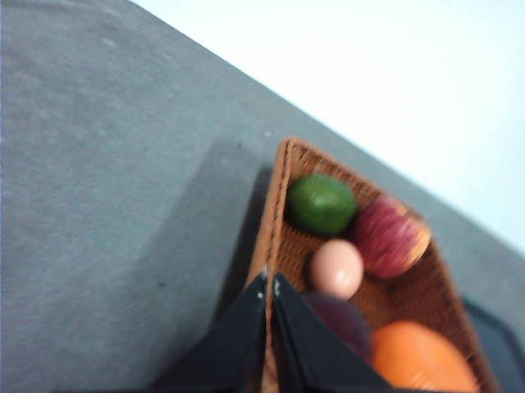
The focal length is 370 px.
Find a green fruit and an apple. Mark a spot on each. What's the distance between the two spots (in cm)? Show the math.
Green fruit: at (321, 205), depth ≈ 34.4 cm
Apple: at (391, 237), depth ≈ 34.6 cm
Difference across the image ≈ 7.2 cm
Depth difference = 34.6 − 34.4 = 0.2 cm
Distance = √(difference across the image² + depth difference²) = √(7.2² + 0.2²) = 7.2 cm
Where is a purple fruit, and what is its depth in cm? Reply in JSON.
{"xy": [344, 323], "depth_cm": 21.1}
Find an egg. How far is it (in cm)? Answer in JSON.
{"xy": [336, 268], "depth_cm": 29.4}
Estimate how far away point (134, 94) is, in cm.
42.1
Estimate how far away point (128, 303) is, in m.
0.229
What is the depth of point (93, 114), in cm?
35.0
